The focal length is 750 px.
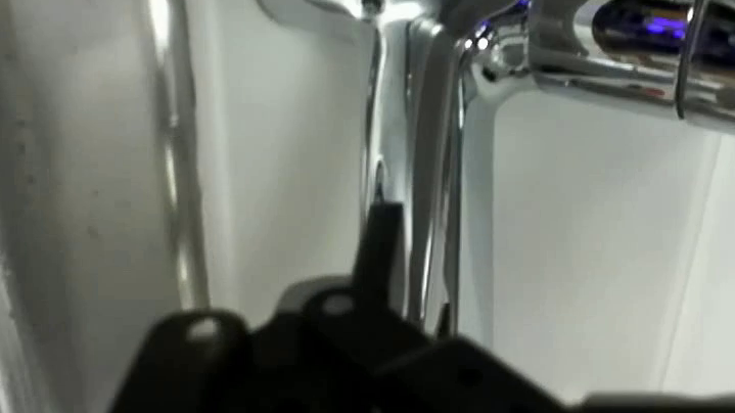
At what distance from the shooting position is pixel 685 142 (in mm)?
276

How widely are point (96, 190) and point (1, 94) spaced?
0.169 feet

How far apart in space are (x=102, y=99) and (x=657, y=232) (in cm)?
22.3

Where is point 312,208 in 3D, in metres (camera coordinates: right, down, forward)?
(-0.023, 0.000, 0.336)

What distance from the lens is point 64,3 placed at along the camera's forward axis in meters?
0.28

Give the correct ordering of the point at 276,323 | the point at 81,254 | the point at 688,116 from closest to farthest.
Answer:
the point at 276,323
the point at 688,116
the point at 81,254

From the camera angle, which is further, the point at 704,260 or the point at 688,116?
the point at 704,260

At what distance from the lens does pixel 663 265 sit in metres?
0.30

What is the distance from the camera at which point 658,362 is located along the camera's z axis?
327 millimetres

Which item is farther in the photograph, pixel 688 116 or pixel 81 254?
pixel 81 254

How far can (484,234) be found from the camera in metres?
0.22

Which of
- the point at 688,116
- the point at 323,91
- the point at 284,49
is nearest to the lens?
the point at 688,116

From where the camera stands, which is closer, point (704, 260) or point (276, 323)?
point (276, 323)

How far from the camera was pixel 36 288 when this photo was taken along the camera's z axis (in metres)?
0.36

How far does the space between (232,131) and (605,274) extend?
0.544 ft

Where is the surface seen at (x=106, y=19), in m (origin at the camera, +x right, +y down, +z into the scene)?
(-0.091, -0.066, 0.274)

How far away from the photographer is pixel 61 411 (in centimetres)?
39.7

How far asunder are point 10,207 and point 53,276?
0.04 metres

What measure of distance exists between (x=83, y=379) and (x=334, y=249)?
0.14m

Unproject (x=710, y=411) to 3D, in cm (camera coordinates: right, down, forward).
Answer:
(4.3, 2.6, 9.3)

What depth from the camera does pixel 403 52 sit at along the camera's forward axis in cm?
23.0

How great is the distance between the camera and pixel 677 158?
280 mm

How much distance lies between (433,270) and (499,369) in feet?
0.36
